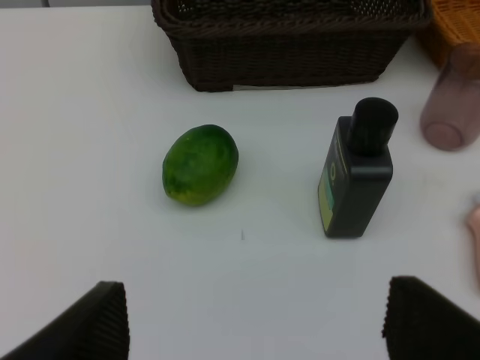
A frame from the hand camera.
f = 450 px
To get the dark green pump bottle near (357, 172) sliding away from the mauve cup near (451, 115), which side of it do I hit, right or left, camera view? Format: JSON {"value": "right"}
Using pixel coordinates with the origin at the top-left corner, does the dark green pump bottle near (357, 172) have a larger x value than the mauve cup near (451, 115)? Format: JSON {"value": "no"}
